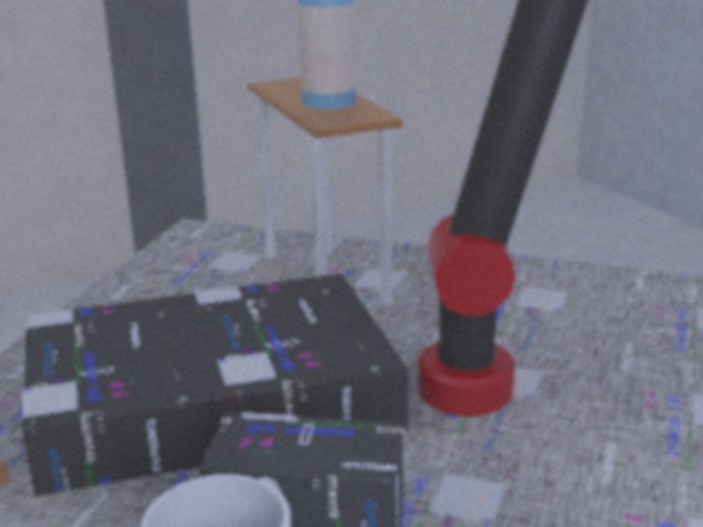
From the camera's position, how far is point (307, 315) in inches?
32.69

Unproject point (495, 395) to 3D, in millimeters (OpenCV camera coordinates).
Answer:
(116, 106, 776)

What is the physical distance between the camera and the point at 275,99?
0.969 meters

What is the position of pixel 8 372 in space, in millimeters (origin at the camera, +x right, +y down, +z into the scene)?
(-309, 98, 865)

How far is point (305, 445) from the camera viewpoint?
2.031 feet

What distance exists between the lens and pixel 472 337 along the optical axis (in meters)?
0.769

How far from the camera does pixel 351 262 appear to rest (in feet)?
3.537

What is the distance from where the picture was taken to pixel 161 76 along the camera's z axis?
2.232 meters

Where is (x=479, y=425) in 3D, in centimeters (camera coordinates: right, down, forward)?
(10.3, 13.0, 77.2)

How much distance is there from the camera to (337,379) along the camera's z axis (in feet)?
2.393

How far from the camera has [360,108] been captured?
0.929m

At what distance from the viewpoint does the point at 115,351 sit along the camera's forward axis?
0.776 metres

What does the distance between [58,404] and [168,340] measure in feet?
0.383
